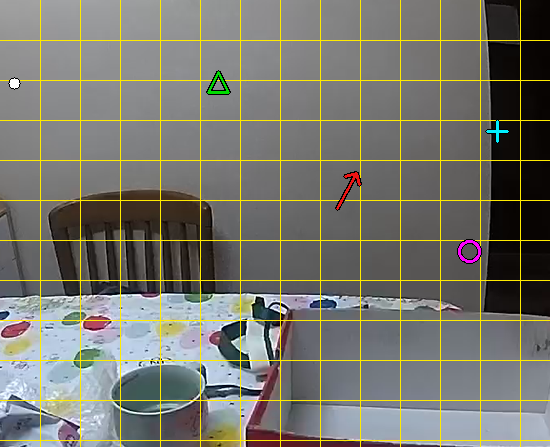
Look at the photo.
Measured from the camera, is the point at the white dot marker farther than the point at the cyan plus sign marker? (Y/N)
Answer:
N
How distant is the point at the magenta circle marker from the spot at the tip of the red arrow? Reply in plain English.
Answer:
Straight line: 0.35 meters.
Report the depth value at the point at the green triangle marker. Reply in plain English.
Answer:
About 1.42 meters from the camera.
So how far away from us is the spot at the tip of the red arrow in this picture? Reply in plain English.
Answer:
That's 1.47 meters.
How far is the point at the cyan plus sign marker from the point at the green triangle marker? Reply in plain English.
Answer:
1.93 meters or so.
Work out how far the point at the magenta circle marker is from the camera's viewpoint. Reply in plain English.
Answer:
It's 1.51 meters away.
